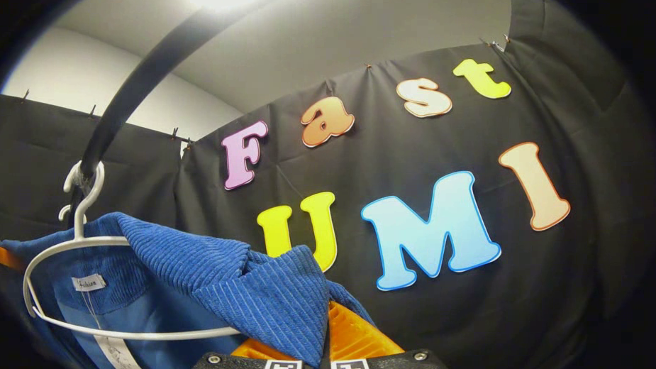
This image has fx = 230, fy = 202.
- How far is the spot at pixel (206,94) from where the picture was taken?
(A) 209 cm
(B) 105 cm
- (A) 209 cm
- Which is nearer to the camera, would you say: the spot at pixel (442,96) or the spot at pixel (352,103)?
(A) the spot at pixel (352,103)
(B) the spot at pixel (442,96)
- (B) the spot at pixel (442,96)
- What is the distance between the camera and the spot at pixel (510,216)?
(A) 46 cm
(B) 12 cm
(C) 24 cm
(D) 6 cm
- (A) 46 cm
